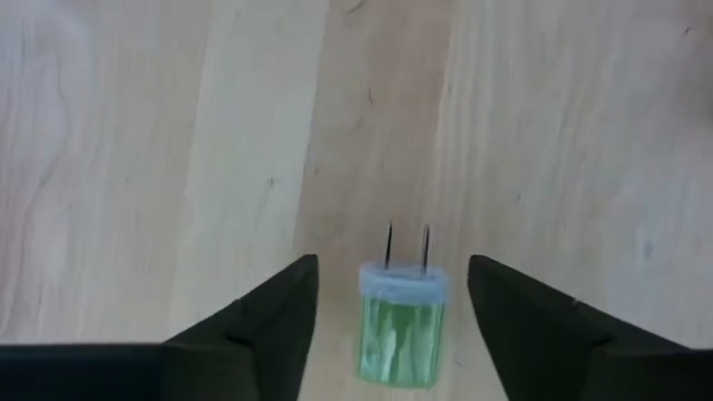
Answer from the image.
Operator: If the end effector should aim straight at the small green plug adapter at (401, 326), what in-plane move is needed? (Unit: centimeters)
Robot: Right 0.3 cm, down 1.9 cm.
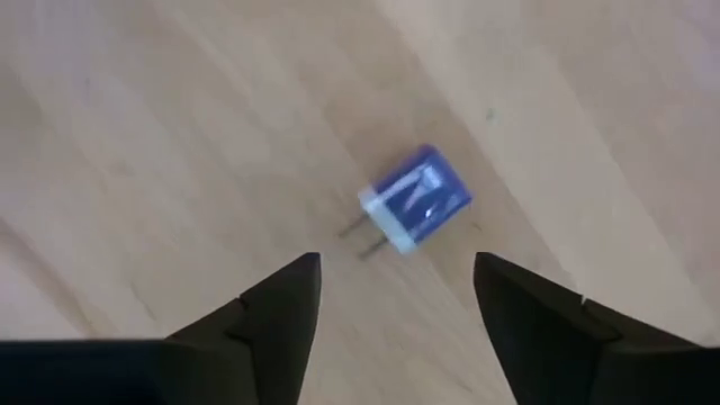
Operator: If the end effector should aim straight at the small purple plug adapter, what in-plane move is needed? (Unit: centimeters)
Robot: Right 1.0 cm, up 0.3 cm.
